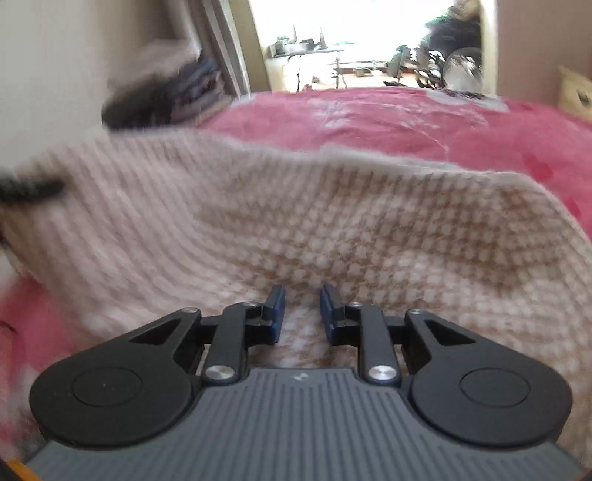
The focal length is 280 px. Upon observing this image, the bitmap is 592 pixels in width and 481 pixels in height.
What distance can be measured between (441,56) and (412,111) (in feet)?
5.135

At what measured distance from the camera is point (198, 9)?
1.101 m

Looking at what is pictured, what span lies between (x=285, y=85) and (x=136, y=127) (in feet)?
5.739

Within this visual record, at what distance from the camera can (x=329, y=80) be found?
8.072 feet

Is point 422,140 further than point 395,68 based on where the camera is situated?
No

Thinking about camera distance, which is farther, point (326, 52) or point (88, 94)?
point (326, 52)

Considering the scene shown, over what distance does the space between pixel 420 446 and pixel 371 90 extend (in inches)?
28.43

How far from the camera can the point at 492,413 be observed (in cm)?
3.8

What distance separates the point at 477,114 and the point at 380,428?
591 millimetres

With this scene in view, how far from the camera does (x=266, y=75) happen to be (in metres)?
1.684

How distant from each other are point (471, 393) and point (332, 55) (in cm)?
207.0

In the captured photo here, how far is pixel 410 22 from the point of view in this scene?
2.070 m

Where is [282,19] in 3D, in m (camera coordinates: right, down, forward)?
(-0.164, -1.735, 1.741)

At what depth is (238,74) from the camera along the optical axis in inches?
56.53

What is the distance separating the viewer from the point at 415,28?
2102 mm

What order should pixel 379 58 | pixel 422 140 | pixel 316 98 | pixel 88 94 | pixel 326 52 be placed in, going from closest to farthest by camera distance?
pixel 422 140 < pixel 316 98 < pixel 88 94 < pixel 326 52 < pixel 379 58

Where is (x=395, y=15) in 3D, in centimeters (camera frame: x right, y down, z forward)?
(97.2, -227.5, 209.3)

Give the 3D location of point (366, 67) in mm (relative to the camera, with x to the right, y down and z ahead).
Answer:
(651, -1679, 2385)

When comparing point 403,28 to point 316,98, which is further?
point 403,28

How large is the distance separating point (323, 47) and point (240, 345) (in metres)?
2.085

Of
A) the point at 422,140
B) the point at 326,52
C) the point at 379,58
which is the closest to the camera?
the point at 422,140

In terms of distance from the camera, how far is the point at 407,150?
37.6 centimetres

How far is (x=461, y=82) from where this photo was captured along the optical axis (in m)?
1.308
